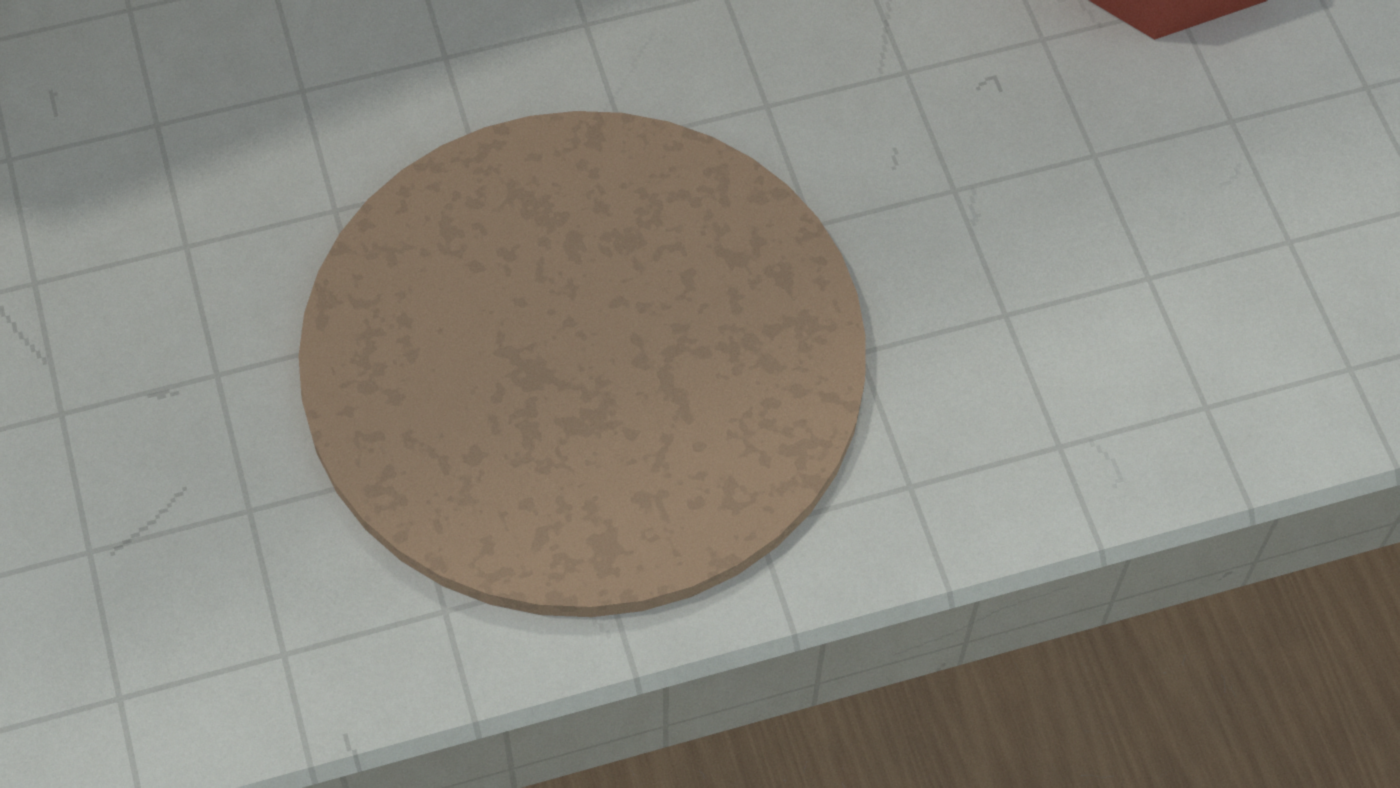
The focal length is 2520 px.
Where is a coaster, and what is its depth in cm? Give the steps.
Location: (582, 363)
Endpoints: (298, 355), (864, 372)
Apparent span = sqrt((864 - 298)^2 + (372 - 355)^2) = 566 px
True span ≈ 8.9 cm
Depth = focal length * true span / apparent span = 2520 * 8.9 / 566 = 39.6 cm
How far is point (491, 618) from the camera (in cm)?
38.2
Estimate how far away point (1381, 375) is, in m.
0.404
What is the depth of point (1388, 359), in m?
0.405
